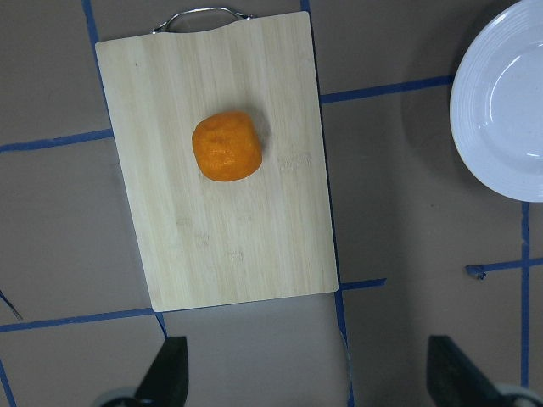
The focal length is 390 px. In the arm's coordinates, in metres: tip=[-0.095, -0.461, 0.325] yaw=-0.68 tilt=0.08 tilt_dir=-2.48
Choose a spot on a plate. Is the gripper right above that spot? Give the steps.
Plate: at (496, 97)
Spot straight below the gripper: (290, 202)
Gap right in the image ≈ 0.234 m
Gap up in the image ≈ 0.117 m
Image right, in the arm's axes = (cos(yaw), sin(yaw)) = (cos(-0.68), sin(-0.68)) = (0.778, -0.629)
Image up, in the arm's axes = (-sin(yaw), cos(yaw)) = (0.629, 0.778)
Move = gap right * image right + gap up * image up = 0.234 * (0.778, -0.629) + 0.117 * (0.629, 0.778) = (0.256, -0.056) m
Goal = tip + move = (-0.095, -0.461) + (0.256, -0.056) = (0.161, -0.517) m
Distance to move = sqrt(0.256^2 + (-0.056)^2) = 0.262 m
Lined up (within 0.02 m)? 0.262 >= 0.02, so no
